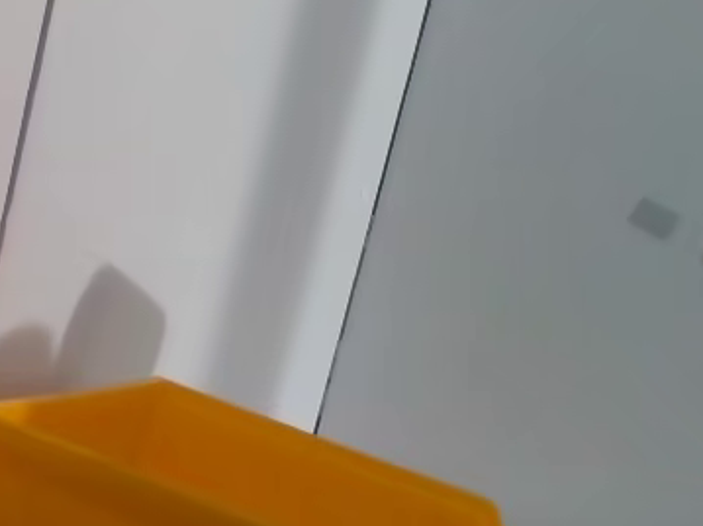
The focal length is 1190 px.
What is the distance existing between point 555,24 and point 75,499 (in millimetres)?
506

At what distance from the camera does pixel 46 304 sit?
544mm

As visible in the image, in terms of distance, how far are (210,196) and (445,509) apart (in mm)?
223

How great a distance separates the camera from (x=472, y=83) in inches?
32.87

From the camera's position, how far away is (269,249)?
0.729 m

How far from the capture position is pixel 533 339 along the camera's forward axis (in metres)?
0.833

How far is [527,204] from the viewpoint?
0.829 m

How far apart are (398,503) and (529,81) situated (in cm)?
38.5

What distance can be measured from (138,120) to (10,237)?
0.092 metres

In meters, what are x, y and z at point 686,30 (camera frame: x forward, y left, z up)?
(0.790, -0.218, 0.152)

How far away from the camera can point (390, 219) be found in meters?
0.858

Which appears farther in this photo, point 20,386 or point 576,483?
point 576,483

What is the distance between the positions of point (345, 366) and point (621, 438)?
0.667 feet

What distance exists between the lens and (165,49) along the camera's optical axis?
56.8cm

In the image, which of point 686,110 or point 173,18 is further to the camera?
point 686,110

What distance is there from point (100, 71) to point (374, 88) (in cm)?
29.8

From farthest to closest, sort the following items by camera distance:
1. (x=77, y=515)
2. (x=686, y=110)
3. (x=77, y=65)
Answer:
(x=686, y=110), (x=77, y=65), (x=77, y=515)

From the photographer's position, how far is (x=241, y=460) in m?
0.563

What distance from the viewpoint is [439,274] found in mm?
850

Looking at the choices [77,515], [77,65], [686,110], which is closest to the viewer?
[77,515]

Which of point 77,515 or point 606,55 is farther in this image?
point 606,55

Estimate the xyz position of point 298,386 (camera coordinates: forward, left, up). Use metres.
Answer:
(0.832, 0.037, -0.087)

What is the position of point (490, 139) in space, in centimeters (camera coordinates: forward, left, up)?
(83.4, -9.7, 8.6)
